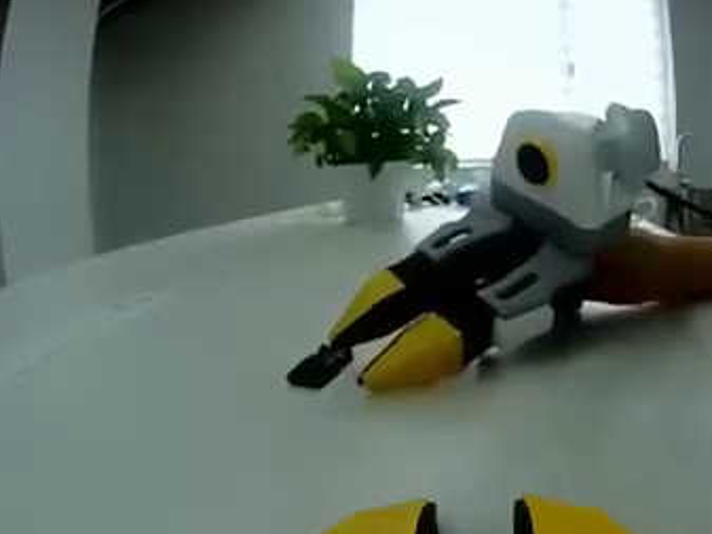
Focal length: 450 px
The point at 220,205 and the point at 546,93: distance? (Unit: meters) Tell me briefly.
About 2.09 m, straight-line.
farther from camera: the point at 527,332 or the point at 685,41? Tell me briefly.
It would be the point at 685,41.
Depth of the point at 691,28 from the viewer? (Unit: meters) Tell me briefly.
Roughly 1.61 m from the viewpoint.
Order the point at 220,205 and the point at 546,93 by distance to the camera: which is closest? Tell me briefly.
Should be the point at 546,93.
